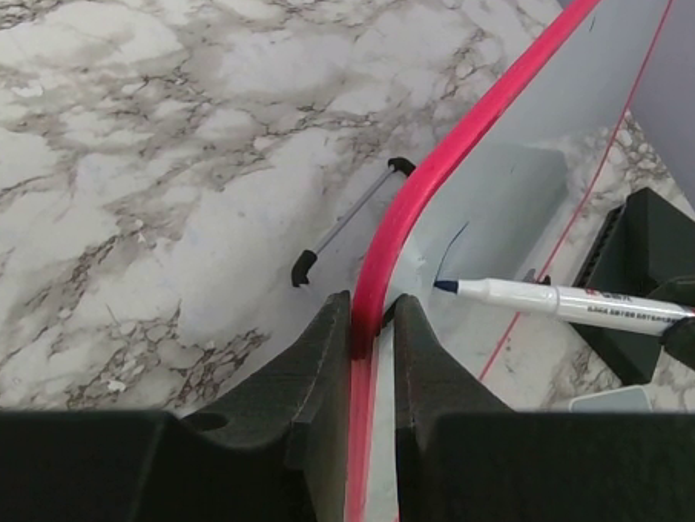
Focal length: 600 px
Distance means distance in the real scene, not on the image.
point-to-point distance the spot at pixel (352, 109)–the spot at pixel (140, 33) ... 162 mm.
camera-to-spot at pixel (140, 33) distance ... 411 mm.
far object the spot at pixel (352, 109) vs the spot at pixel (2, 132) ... The spot at pixel (352, 109).
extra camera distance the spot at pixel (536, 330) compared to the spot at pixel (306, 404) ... 414 mm.
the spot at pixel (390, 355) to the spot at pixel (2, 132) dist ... 298 mm.
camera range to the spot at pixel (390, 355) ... 155 mm.
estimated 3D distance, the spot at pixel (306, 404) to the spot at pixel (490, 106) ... 91 mm.
